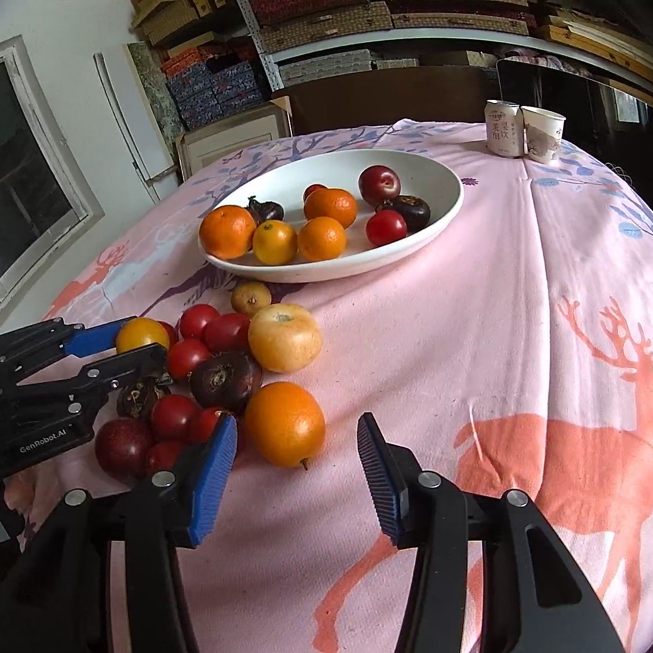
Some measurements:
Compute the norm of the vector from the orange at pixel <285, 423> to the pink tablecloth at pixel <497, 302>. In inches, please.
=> Somewhere around 6.1 in.
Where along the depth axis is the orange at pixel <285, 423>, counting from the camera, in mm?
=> Looks like 130 mm.
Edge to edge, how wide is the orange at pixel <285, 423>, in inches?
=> Probably around 1.6 in.
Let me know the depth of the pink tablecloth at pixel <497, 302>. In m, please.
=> Estimated at 0.170 m.
